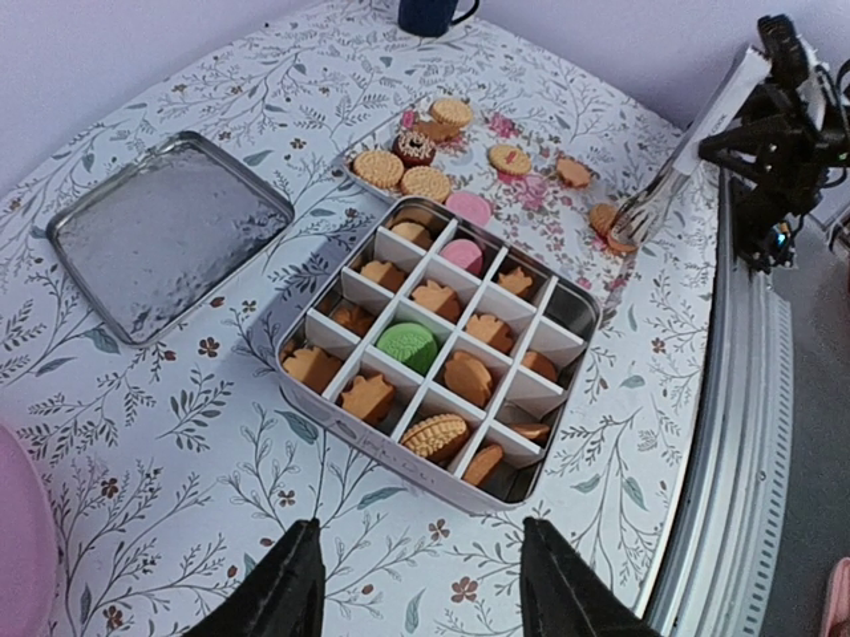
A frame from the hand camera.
Which vertical edge of the picture, left or right, is furthest from the tin lid @ (173, 224)? -> right
If the tin lid @ (173, 224) gets towed away from the middle of the image, which side goes first, left or right? -> left
